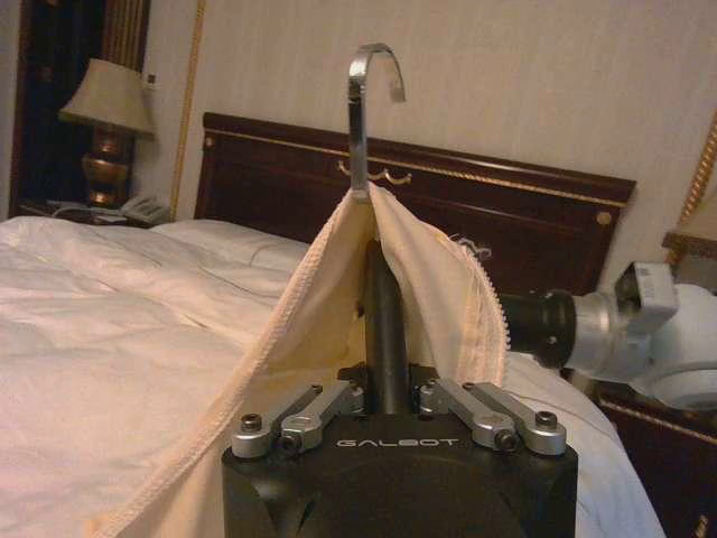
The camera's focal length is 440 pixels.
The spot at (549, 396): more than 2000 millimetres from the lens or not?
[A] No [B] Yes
A
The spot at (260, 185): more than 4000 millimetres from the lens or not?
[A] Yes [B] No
B
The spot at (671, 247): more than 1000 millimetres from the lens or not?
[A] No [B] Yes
B
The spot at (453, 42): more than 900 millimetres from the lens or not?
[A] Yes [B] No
A
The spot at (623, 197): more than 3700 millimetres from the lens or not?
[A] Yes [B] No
B
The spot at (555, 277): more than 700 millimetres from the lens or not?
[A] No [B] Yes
B
